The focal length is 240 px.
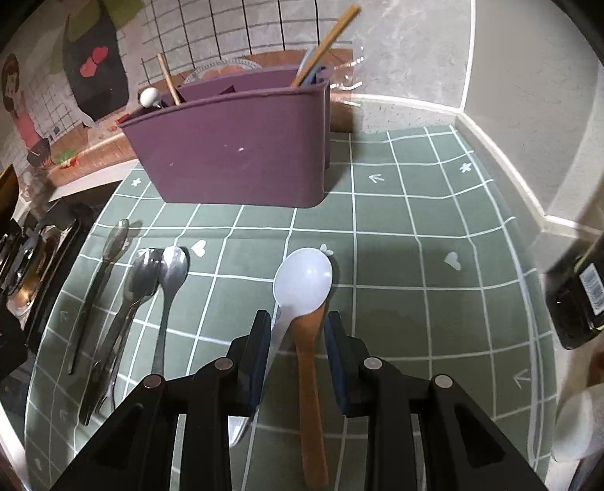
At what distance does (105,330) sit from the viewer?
0.466 feet

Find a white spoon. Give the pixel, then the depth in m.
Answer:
[302,284], 0.145 m

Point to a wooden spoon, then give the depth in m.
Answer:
(310, 374), 0.119 m

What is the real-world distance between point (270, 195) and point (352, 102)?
0.166 m

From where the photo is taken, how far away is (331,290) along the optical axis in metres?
0.154

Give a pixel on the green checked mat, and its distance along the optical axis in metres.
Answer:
(415, 210), 0.191 metres

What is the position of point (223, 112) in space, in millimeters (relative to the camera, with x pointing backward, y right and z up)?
(-139, -52, 91)

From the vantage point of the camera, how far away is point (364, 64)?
0.711ft

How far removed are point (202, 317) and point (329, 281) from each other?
0.290ft

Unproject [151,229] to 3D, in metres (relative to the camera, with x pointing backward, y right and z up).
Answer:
(-0.209, -0.152, 0.018)

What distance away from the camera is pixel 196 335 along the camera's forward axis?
14.0 cm

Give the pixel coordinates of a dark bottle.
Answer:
(579, 299)

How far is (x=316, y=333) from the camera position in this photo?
0.134 m

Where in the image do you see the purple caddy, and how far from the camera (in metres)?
(235,155), 0.169 metres

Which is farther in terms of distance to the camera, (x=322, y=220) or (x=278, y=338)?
(x=322, y=220)

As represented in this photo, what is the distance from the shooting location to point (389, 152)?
24.7 centimetres

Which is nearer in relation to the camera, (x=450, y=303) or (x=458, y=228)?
(x=450, y=303)

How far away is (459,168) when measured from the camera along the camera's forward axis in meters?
0.197

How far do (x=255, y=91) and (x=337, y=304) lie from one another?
0.144 meters

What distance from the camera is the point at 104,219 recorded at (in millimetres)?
221

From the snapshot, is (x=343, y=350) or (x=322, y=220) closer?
(x=343, y=350)
